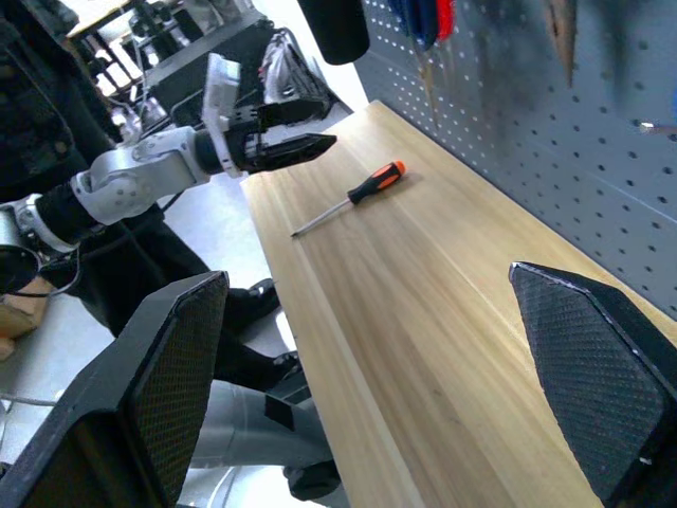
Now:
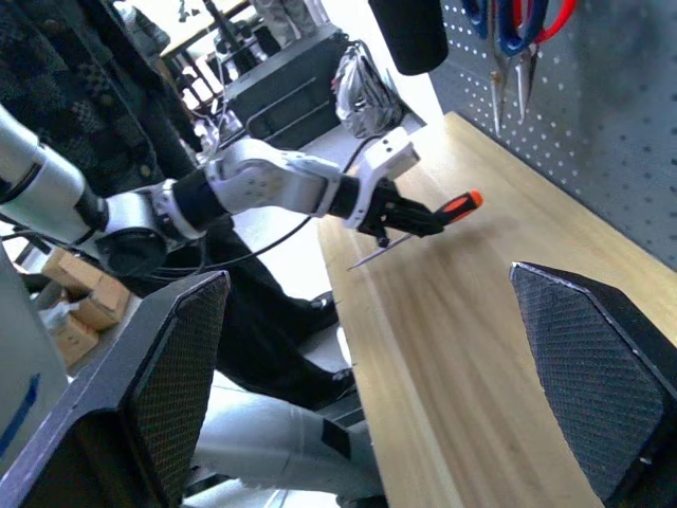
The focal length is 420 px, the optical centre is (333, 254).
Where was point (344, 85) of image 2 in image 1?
[271, 73]
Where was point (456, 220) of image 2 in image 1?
[383, 200]
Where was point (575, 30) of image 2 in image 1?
[474, 29]
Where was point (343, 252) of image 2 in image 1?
[277, 230]
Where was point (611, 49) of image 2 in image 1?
[503, 46]
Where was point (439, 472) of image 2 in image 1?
[375, 422]
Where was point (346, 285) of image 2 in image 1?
[283, 265]
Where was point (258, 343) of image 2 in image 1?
hidden
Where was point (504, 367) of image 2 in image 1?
[427, 327]
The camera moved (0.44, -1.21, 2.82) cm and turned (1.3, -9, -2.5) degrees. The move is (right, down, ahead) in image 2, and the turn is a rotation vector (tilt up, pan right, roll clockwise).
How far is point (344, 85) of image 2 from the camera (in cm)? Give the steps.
In image 1: (271, 73)
Lens distortion: small
Without the rotation = (271, 73) rotated by (-1.3, 9, 2.5) degrees = (345, 85)
Parallax in x = 345 - 344 = 1 px, too small to triangulate
Estimated depth ≈ 198.6 cm
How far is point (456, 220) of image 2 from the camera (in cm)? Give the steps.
In image 1: (383, 200)
Lens distortion: small
Without the rotation = (383, 200) rotated by (-1.3, 9, 2.5) degrees = (454, 212)
Parallax in y = 212 - 220 = -8 px, too small to triangulate
Estimated depth ≈ 49.7 cm
